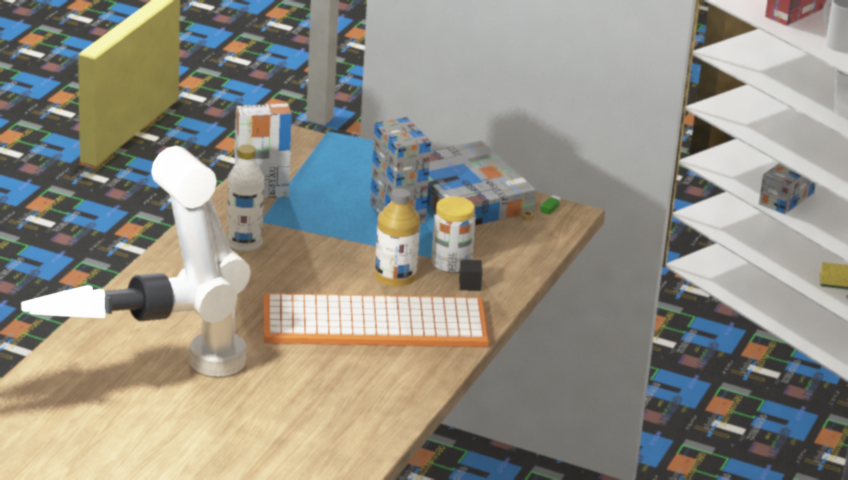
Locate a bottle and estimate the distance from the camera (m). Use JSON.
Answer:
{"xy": [397, 241], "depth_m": 4.075}

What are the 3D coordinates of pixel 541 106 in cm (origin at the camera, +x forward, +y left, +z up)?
(475.2, -22.5, 25.6)

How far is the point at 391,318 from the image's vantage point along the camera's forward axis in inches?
157.59

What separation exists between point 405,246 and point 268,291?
0.237 metres

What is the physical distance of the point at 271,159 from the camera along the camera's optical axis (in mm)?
4305

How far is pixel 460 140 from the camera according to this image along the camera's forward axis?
4867 millimetres

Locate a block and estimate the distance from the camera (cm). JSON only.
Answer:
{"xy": [470, 275], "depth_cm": 410.6}

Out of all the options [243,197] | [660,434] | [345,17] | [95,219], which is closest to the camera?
[243,197]

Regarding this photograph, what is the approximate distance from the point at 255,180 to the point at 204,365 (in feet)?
1.344

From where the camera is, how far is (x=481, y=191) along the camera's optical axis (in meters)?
4.316

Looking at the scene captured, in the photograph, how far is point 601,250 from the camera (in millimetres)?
4843

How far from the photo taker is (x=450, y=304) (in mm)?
4049

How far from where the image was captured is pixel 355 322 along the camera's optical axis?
3.986 metres

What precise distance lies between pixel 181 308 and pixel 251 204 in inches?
17.67

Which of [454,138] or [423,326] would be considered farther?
[454,138]

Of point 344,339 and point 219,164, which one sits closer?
point 344,339

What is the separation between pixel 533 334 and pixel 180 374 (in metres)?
1.292

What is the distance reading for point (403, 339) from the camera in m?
3.960

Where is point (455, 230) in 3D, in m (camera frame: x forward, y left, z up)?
(4.116, -0.052, 0.016)
